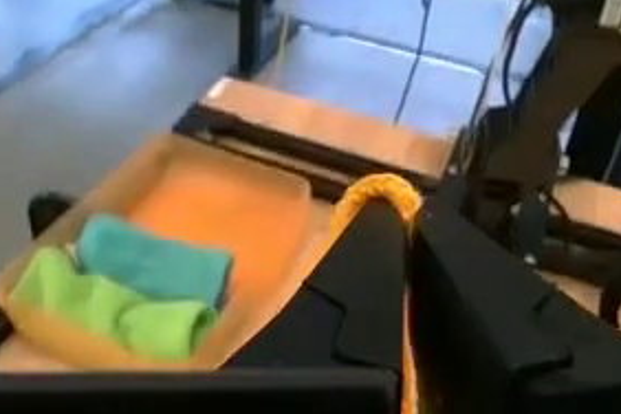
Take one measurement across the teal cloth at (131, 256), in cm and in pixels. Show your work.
Physical span: about 14.5 cm
Edge pixels: (78, 240), (225, 286)
Span in pixels = sqrt((225 - 78)^2 + (286 - 240)^2) = 154 px
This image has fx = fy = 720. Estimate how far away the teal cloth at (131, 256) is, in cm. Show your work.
Distance from the camera = focal length * physical span / span in pixels = 720 * 14.5 / 154 = 67.8 cm
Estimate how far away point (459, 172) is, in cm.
78.6
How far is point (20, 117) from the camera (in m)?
2.206
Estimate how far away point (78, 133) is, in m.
2.174
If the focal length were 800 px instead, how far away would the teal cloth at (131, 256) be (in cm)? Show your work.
Distance from the camera = focal length * physical span / span in pixels = 800 * 14.5 / 154 = 75.3 cm
